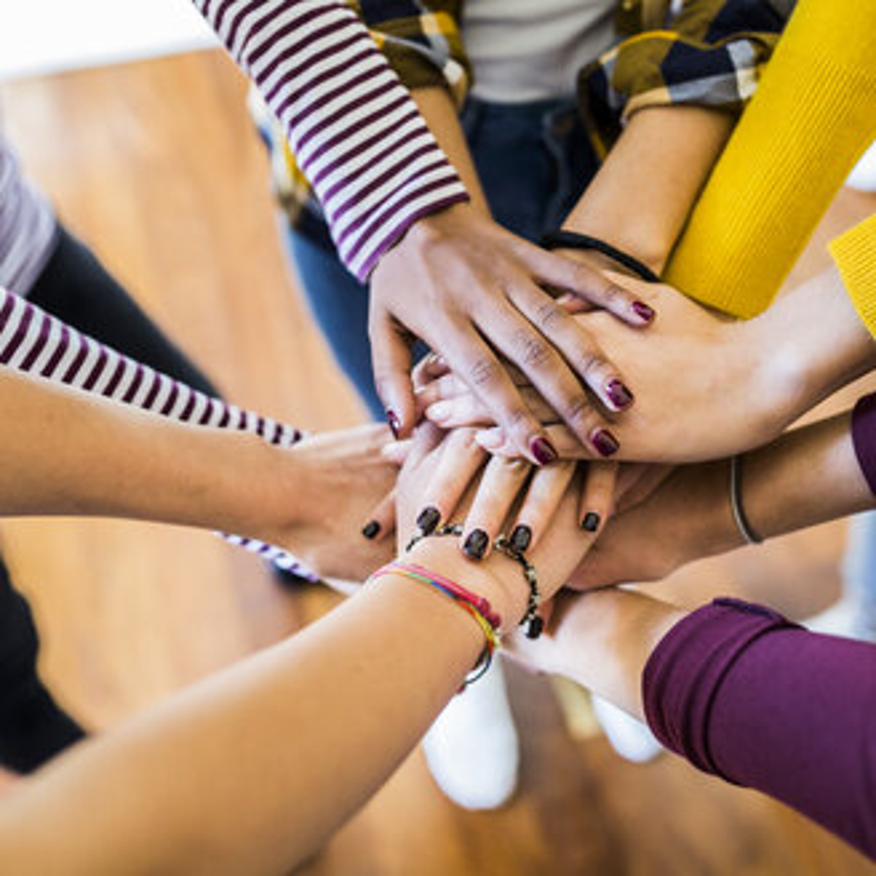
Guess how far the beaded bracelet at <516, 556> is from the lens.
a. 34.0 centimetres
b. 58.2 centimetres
b
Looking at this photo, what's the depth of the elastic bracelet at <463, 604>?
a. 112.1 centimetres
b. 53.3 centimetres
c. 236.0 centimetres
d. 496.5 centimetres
b
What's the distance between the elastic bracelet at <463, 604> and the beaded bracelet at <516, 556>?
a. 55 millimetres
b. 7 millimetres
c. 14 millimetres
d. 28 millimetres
a
